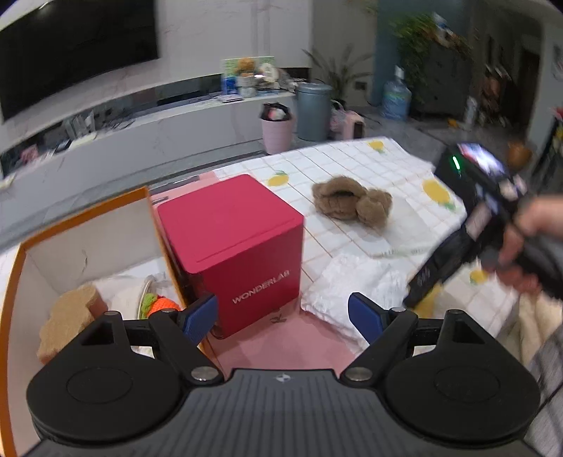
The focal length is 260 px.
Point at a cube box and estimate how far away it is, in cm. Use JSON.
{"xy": [232, 243], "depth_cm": 21.4}
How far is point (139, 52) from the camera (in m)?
1.107
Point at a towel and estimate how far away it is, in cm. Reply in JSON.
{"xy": [348, 285], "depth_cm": 29.9}
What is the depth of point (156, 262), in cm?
33.6
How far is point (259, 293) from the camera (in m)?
0.256
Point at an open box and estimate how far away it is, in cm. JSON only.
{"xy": [84, 243], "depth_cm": 27.3}
